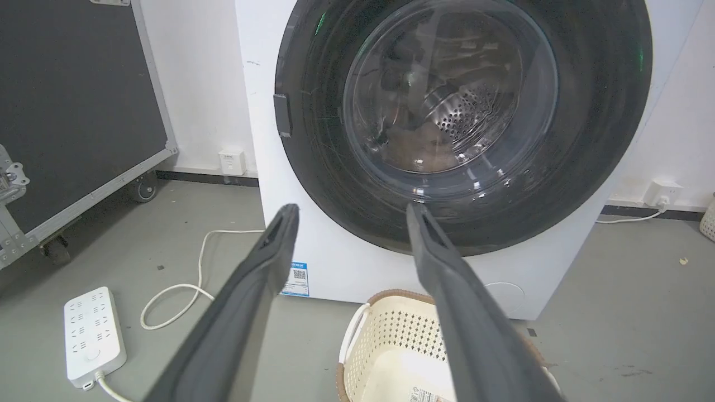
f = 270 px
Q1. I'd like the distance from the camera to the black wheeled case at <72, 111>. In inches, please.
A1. Maybe 27.5 inches.

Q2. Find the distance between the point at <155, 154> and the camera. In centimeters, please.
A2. It's roughly 102.3 centimeters from the lens.

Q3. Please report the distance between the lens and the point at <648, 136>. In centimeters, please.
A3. Estimated at 89.6 centimeters.

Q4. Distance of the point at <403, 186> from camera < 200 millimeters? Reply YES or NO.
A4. NO

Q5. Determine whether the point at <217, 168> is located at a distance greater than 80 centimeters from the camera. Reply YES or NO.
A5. YES

